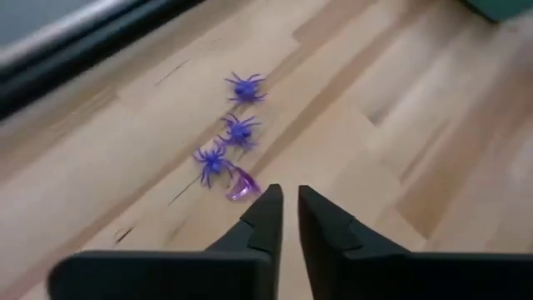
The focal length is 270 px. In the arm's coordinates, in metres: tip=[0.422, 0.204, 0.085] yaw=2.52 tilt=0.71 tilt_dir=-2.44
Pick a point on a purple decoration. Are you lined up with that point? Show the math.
Purple decoration: at (246, 187)
Going straight down, the gripper lands at: (257, 219)
Offset right in the image ≈ -0.009 m
Offset up in the image ≈ 0.022 m
Image right, in the arm's axes = (cos(yaw), sin(yaw)) = (cos(2.52), sin(2.52)) = (-0.813, 0.582)
Image up, in the arm's axes = (-sin(yaw), cos(yaw)) = (-0.582, -0.813)
Move = offset right × image right + offset up × image up = -0.009 × (-0.813, 0.582) + 0.022 × (-0.582, -0.813) = (-0.005, -0.023) m
Goal = tip + move = (0.422, 0.204) + (-0.005, -0.023) = (0.417, 0.181) m
Length of the move = √((-0.005)² + (-0.023)²) = 0.024 m
Lined up (within 0.02 m)? 0.024 ≥ 0.02, so no
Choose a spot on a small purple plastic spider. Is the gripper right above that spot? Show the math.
Small purple plastic spider: at (245, 87)
Going straight down, the gripper lands at: (257, 219)
Offset right in the image ≈ -0.013 m
Offset up in the image ≈ 0.102 m
Image right, in the arm's axes = (cos(yaw), sin(yaw)) = (cos(2.52), sin(2.52)) = (-0.813, 0.582)
Image up, in the arm's axes = (-sin(yaw), cos(yaw)) = (-0.582, -0.813)
Move = offset right × image right + offset up × image up = -0.013 × (-0.813, 0.582) + 0.102 × (-0.582, -0.813) = (-0.049, -0.090) m
Goal = tip + move = (0.422, 0.204) + (-0.049, -0.090) = (0.373, 0.114) m
Length of the move = √((-0.049)² + (-0.090)²) = 0.102 m
Lined up (within 0.02 m)? 0.102 ≥ 0.02, so no
